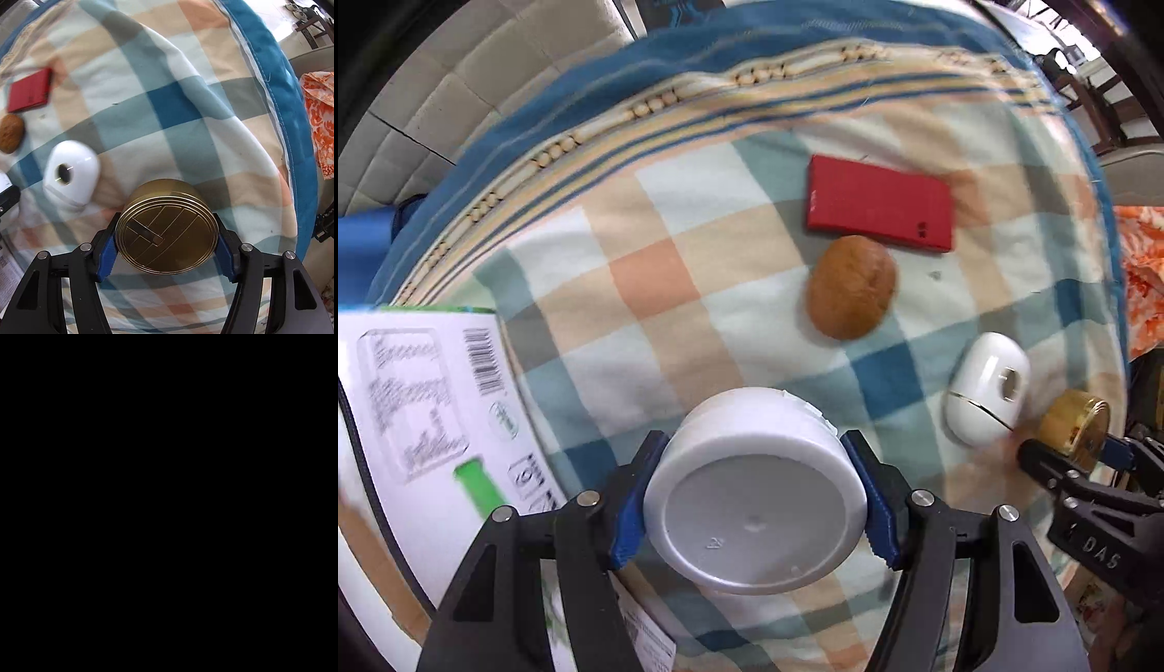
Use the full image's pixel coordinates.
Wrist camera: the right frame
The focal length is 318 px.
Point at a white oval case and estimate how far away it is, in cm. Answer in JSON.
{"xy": [988, 389], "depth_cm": 11.1}
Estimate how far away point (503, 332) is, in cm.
12.4
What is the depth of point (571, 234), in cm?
11.7
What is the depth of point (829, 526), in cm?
7.7
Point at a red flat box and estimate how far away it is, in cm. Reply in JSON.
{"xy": [879, 210], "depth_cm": 11.2}
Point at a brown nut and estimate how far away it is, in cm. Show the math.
Pixel: (852, 287)
Endpoints: (810, 271), (890, 306)
Span in pixels = sqrt((890 - 810)^2 + (306 - 271)^2) = 87 px
True span ≈ 3.1 cm
Distance = focal length * true span / span in pixels = 318 * 3.1 / 87 = 11.3 cm
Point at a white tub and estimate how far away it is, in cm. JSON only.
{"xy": [754, 494], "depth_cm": 7.6}
